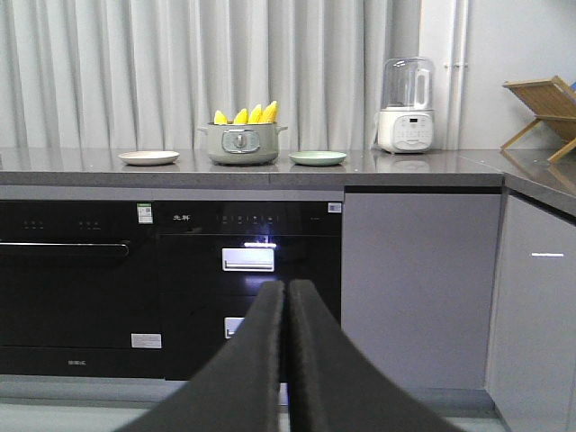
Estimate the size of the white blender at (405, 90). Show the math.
Physical span ~ 36.8 cm
Opposite edges: (405, 58), (405, 152)
Span in the image = 152 - 58 = 94 px
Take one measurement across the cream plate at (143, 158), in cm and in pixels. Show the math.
Physical span ~ 17.9 cm
Opposite edges: (122, 159), (177, 157)
Span in the image = sqrt((177 - 122)**2 + (159 - 157)**2) = 55 px
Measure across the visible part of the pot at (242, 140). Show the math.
Physical span ~ 12.7 cm
Opposite edges: (242, 124), (242, 164)
Span in the image = 164 - 124 = 40 px
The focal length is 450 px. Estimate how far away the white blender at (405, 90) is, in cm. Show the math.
Distance = focal length * physical span / span in the image = 450 * 36.8 / 94 = 176.2 cm
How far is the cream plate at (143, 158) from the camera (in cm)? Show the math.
Distance = focal length * physical span / span in the image = 450 * 17.9 / 55 = 146.5 cm
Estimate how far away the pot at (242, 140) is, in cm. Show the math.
Distance = focal length * physical span / span in the image = 450 * 12.7 / 40 = 142.9 cm
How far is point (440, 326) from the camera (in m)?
1.452
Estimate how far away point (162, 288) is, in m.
1.465
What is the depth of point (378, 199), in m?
1.362
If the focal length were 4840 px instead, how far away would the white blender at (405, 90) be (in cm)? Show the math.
Distance = focal length * physical span / span in the image = 4840 * 36.8 / 94 = 1894.8 cm
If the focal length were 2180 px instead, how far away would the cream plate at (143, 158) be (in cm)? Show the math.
Distance = focal length * physical span / span in the image = 2180 * 17.9 / 55 = 709.5 cm
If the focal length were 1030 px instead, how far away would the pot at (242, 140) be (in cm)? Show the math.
Distance = focal length * physical span / span in the image = 1030 * 12.7 / 40 = 327.0 cm
